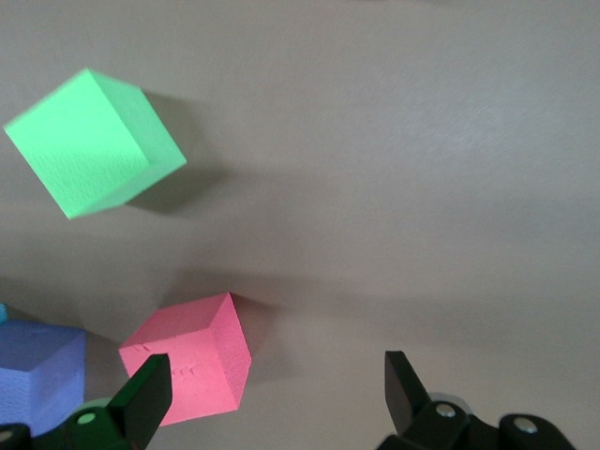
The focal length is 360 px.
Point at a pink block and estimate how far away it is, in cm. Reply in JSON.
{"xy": [199, 332], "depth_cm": 22.5}
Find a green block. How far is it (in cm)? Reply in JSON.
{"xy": [95, 141], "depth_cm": 20.0}
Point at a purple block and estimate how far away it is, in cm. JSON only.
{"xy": [42, 356], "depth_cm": 24.9}
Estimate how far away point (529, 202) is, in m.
0.261
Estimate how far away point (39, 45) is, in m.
0.249
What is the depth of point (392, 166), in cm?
25.9
